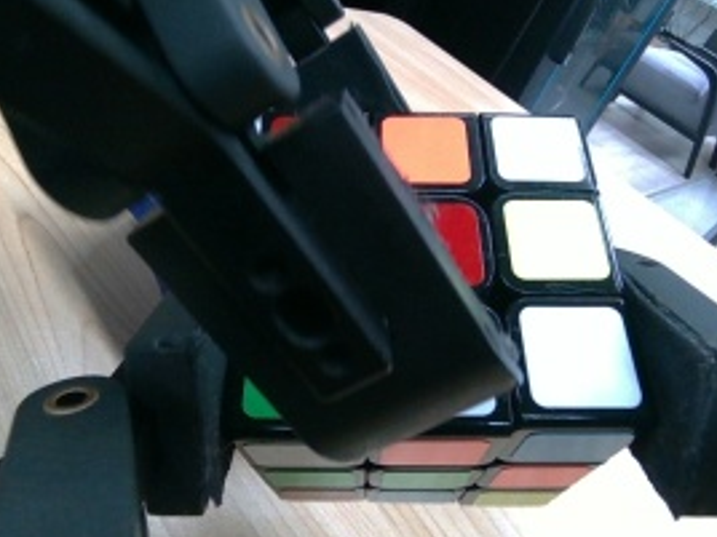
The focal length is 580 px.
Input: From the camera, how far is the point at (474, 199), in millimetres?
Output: 91
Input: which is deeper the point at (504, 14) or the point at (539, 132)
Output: point at (504, 14)
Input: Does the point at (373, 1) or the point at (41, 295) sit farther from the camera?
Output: point at (373, 1)
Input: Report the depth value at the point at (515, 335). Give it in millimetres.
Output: 82
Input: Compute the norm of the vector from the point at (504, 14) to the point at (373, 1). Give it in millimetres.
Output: 336
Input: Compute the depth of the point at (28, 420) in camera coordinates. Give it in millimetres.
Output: 64
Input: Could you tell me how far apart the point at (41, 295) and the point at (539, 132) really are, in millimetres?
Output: 175
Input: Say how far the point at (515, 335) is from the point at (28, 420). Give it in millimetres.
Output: 61
